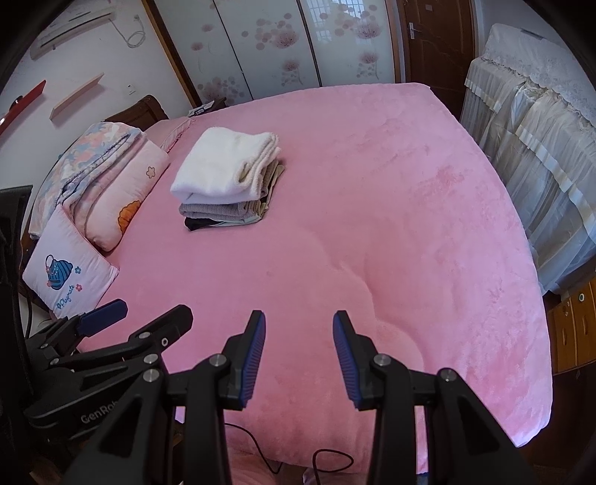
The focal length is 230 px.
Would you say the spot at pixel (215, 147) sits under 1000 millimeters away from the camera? Yep.
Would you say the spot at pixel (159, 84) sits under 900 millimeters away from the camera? Nope.
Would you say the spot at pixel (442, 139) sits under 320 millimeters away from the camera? Nope.
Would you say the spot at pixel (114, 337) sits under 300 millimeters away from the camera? Nope.
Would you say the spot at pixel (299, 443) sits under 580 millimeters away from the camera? Yep.
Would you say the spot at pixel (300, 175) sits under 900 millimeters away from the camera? Yep.
